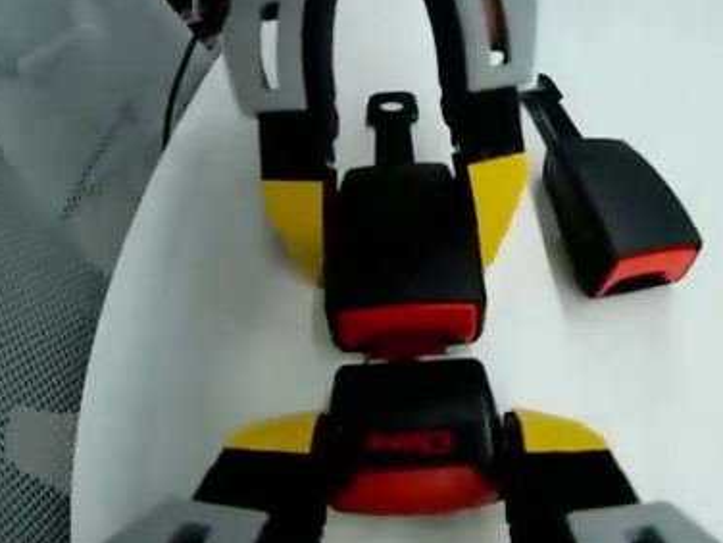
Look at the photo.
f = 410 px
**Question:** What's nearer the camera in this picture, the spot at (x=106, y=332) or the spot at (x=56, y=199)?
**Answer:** the spot at (x=106, y=332)

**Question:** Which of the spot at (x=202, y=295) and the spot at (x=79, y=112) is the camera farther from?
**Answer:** the spot at (x=79, y=112)

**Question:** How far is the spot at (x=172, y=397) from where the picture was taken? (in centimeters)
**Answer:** approximately 14.3cm

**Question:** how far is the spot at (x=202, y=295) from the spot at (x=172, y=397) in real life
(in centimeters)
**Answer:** approximately 4.6cm

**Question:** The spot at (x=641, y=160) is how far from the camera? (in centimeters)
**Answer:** approximately 14.4cm

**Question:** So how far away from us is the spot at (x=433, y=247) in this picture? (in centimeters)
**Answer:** approximately 13.2cm

